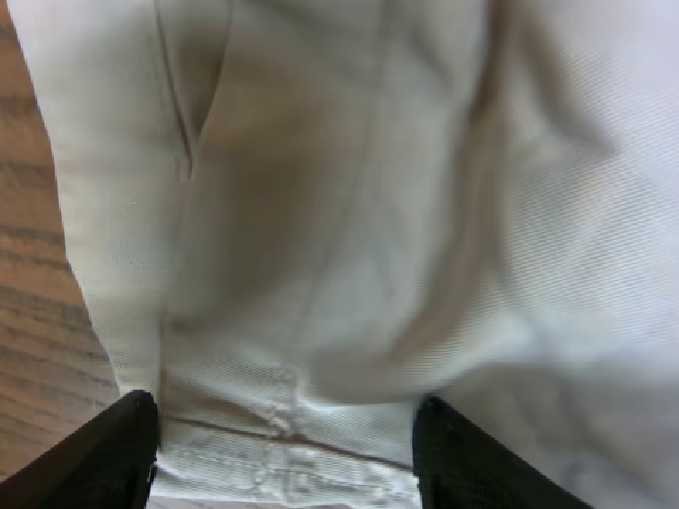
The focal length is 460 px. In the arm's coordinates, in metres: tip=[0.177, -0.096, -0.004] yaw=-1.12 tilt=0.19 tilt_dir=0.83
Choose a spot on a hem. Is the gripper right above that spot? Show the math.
Hem: at (287, 453)
Going straight down, the gripper lands at: (285, 412)
Gap right in the picture ≈ 0.000 m
Gap up in the picture ≈ -0.011 m
Picture right, in the arm's axes = (cos(yaw), sin(yaw)) = (cos(-1.12), sin(-1.12)) = (0.436, -0.900)
Picture up, in the arm's axes = (-sin(yaw), cos(yaw)) = (0.900, 0.436)
Move = gap right × picture right + gap up × picture up = 0.000 × (0.436, -0.900) + (-0.011) × (0.900, 0.436) = (-0.010, -0.005) m
New position = tip + move = (0.177, -0.096) + (-0.010, -0.005) = (0.167, -0.101) m
Length of the move = √((-0.010)² + (-0.005)²) = 0.011 m
Lined up (within 0.02 m)? 0.011 < 0.02, so yes
